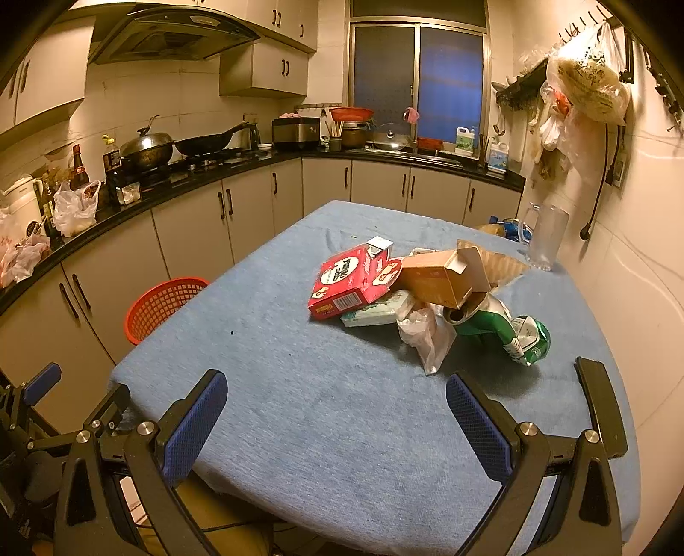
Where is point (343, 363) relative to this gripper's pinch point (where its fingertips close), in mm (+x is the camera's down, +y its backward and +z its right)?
(34, -139, 5)

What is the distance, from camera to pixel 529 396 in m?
0.22

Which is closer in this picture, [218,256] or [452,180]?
[218,256]

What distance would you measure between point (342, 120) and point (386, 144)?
406 mm

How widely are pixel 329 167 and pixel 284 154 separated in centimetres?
30.1

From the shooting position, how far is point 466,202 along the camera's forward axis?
1.33m

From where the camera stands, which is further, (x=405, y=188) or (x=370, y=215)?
(x=405, y=188)

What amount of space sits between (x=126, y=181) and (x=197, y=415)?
1.09 meters

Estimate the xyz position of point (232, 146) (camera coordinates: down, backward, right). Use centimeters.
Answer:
(-106.1, -155.4, -74.8)

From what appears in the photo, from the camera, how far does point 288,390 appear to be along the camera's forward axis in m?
0.23

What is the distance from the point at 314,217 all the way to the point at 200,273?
719mm

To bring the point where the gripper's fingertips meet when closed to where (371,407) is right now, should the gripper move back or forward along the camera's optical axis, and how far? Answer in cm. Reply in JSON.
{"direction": "forward", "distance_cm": 9.5}

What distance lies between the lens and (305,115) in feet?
6.03

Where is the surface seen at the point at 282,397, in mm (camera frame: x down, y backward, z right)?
(95, -229, -51)

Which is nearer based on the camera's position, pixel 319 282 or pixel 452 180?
pixel 319 282

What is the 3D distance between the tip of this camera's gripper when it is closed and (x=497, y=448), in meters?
0.09

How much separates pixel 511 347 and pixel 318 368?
0.19 meters

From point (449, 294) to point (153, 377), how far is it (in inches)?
12.60

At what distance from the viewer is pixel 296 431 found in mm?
201

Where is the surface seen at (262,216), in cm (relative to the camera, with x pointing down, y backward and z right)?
(-43.9, -137.7, -41.6)

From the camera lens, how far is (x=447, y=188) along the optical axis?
52.67 inches

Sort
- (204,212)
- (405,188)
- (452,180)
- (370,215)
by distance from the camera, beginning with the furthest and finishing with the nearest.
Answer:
1. (405,188)
2. (452,180)
3. (204,212)
4. (370,215)

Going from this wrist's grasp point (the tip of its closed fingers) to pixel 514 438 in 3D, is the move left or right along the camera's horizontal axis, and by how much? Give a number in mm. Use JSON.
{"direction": "right", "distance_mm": 53}

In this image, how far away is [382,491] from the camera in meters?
0.16

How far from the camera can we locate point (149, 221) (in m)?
0.73

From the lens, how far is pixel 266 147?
5.169 feet

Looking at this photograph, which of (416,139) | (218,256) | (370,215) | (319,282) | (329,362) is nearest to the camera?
(329,362)
